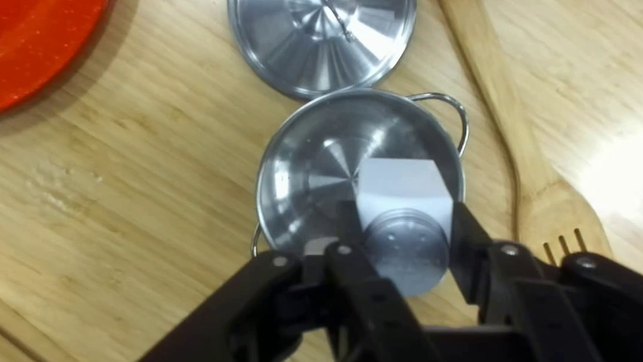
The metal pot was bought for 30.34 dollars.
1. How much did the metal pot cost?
The metal pot cost 30.34 dollars.
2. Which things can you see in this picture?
There is a small metal pot, a metal lid, a wooden utensil with slots, part of a red speckled dish, and a black gripper holding a white object with a clear round end, all over a wooden surface.
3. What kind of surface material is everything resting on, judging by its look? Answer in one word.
Wood
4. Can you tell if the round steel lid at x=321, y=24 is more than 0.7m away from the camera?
No.
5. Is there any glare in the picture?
Yes, there is a bright patch of glare on the wooden surface at the right side.
